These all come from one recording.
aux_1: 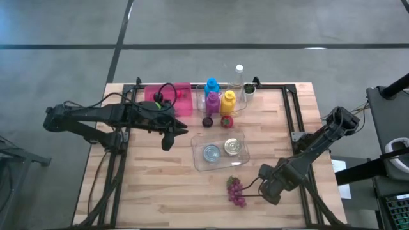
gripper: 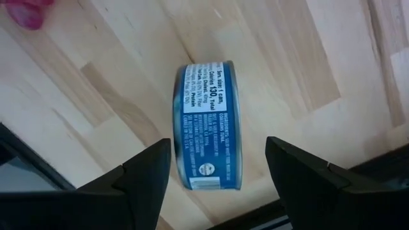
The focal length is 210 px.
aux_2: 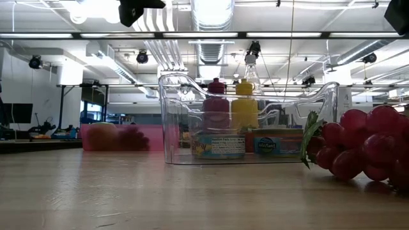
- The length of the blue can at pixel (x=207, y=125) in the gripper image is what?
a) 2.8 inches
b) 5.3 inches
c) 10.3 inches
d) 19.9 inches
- a)
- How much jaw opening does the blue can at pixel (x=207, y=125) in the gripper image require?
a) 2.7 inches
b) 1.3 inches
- b)
